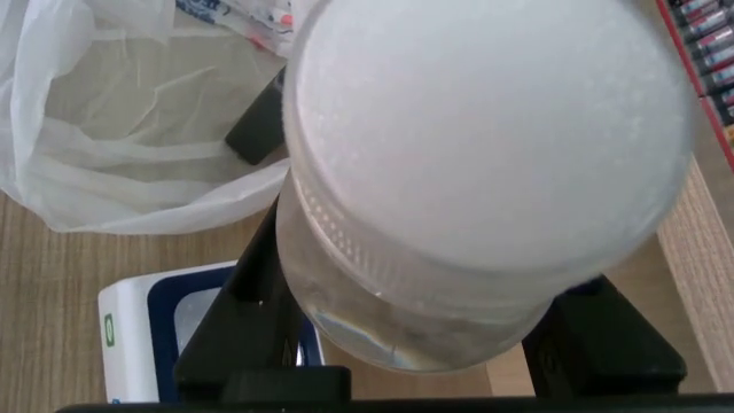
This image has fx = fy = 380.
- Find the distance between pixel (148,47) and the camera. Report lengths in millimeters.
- Pixel (148,47) lies at roughly 299 millimeters from the camera.
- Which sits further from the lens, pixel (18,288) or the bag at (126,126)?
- For the bag at (126,126) versus pixel (18,288), the deeper object is the bag at (126,126).
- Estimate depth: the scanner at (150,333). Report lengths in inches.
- The estimated depth of the scanner at (150,333) from the camera is 7.6 inches.
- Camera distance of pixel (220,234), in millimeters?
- The camera sees pixel (220,234) at a depth of 274 millimeters.
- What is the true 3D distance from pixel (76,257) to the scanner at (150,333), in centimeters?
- The segment joining pixel (76,257) and the scanner at (150,333) has a length of 7.5 centimeters.
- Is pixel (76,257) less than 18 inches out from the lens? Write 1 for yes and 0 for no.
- 1
